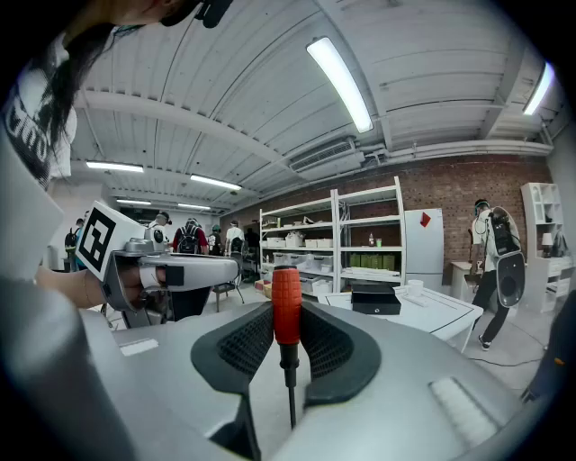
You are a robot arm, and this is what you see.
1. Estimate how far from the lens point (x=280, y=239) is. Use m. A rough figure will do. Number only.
3.2
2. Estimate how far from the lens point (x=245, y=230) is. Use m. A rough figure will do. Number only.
5.2
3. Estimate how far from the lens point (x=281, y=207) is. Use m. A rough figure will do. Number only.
4.2
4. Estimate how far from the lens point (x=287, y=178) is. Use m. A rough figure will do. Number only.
3.9
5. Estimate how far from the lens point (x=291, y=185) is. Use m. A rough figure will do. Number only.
3.9
